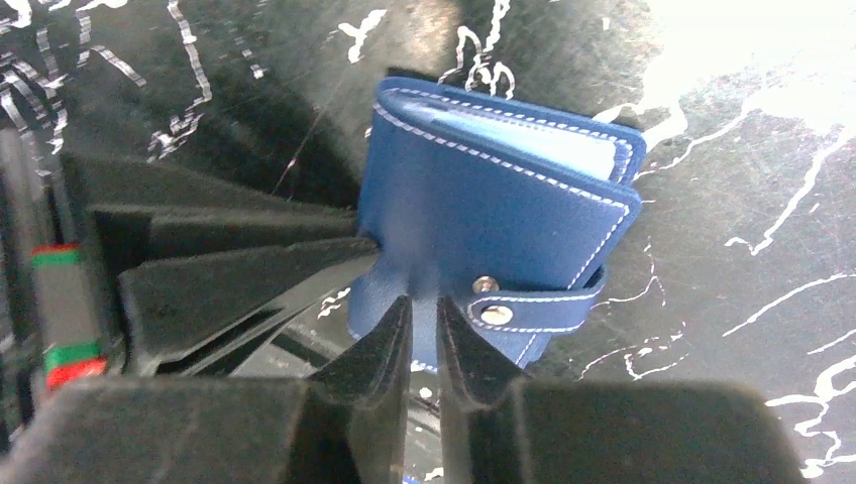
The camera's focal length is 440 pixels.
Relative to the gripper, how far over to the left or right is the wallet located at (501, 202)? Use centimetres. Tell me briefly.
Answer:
2.2 centimeters to the right, approximately.
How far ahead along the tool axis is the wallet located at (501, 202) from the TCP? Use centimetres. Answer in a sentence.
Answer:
I'd say 0.8 centimeters.
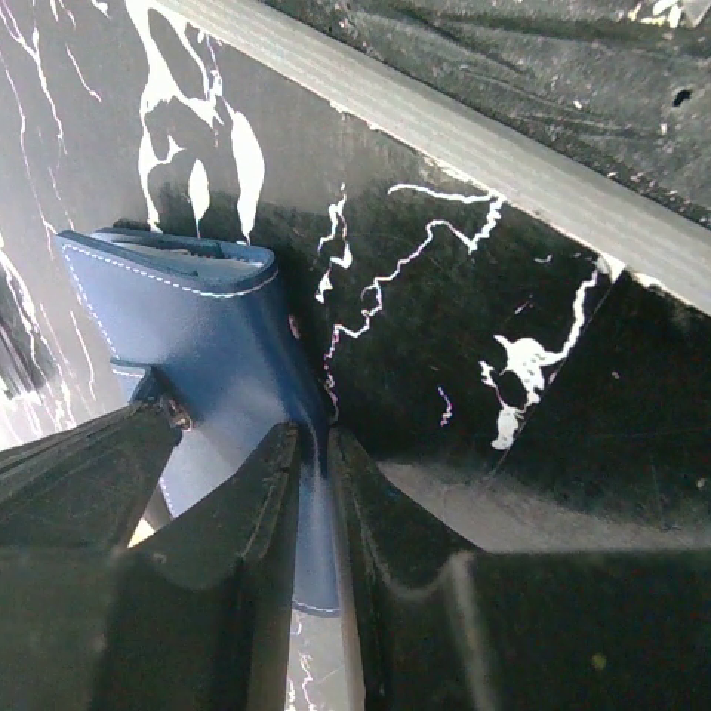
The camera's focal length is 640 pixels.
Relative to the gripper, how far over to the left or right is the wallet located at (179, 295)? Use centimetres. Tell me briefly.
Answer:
2.7 centimeters to the left, approximately.
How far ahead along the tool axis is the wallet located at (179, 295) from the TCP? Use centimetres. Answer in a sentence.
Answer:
I'd say 1.4 centimeters.
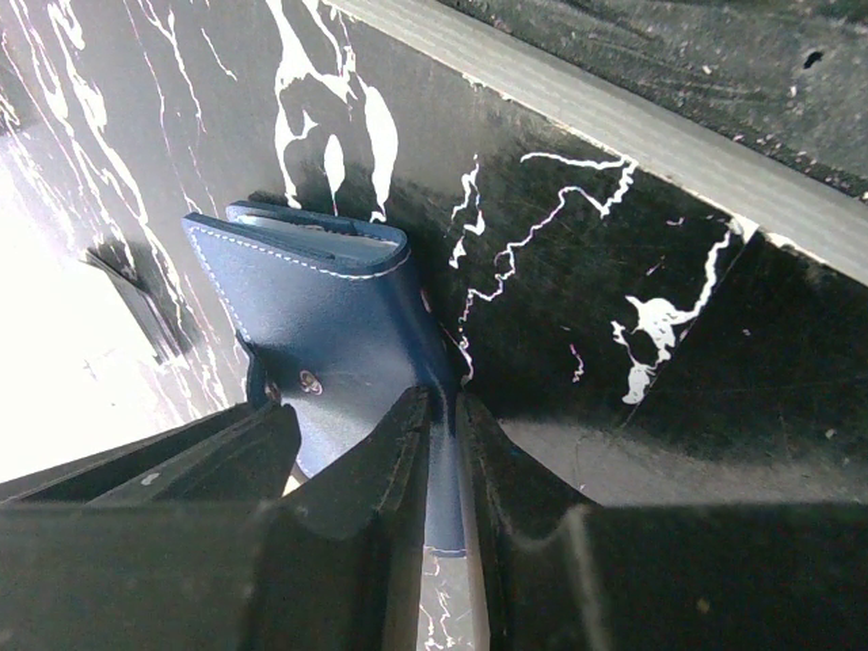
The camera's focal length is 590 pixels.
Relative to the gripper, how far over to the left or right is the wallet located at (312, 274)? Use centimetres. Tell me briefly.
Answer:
2.9 centimeters to the left, approximately.
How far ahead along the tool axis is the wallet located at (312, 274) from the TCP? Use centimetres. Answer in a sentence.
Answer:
I'd say 1.2 centimeters.
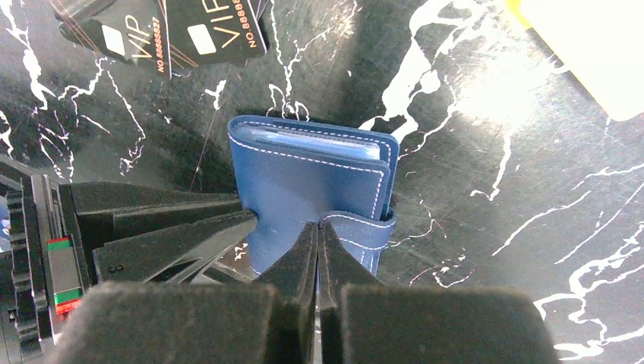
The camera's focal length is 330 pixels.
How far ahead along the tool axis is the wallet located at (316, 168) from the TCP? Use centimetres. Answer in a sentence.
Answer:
I'd say 1.9 centimeters.
